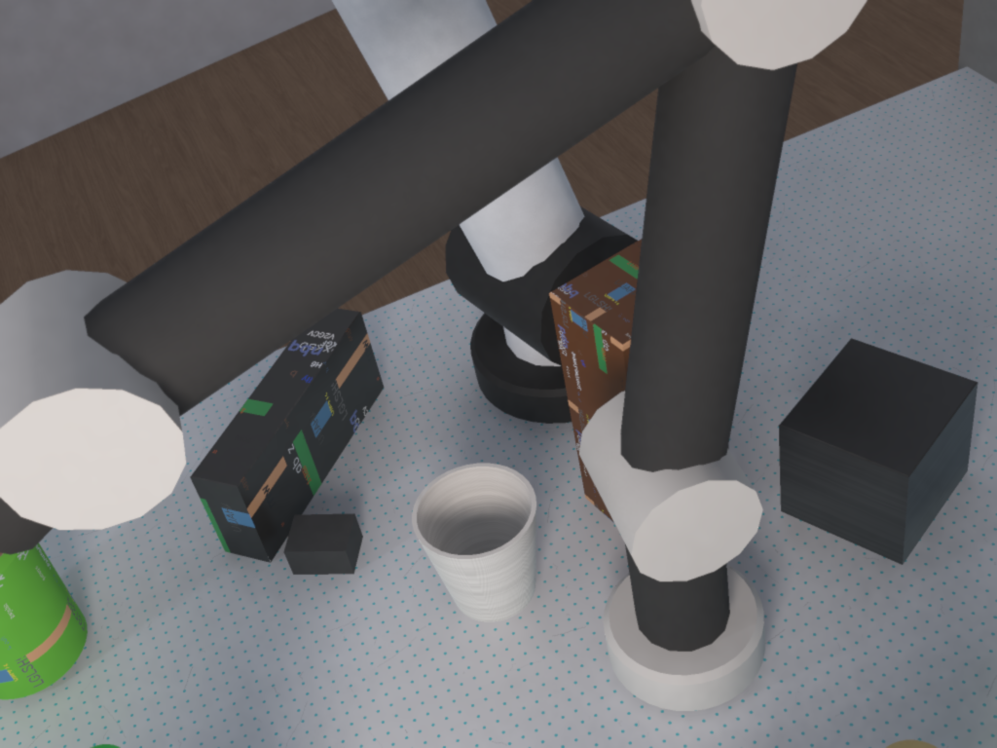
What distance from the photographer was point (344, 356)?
961mm

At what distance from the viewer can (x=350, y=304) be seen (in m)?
2.532

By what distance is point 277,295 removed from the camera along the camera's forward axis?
1.654ft

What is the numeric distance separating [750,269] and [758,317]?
436 millimetres

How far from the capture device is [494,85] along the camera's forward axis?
0.494 m

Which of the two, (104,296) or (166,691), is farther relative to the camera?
(166,691)

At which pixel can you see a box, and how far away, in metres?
(288, 435), 0.907 metres

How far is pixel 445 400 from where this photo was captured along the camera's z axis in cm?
100.5

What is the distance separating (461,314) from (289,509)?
0.244 metres

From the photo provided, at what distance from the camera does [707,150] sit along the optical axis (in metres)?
0.546

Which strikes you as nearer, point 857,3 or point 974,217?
point 857,3

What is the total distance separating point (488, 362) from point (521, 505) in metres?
0.170

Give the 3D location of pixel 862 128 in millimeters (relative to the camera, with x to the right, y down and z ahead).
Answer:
(331, -224, 1183)

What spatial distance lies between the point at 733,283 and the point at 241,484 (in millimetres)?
405

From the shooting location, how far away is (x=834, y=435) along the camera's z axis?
801 millimetres

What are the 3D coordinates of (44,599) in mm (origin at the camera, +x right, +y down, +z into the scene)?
(-290, 144, 830)

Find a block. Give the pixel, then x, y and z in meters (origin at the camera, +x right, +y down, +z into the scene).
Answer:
[323, 543], at (-0.119, 0.116, 0.883)

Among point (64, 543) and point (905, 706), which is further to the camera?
point (64, 543)

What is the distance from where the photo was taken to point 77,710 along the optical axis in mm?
845
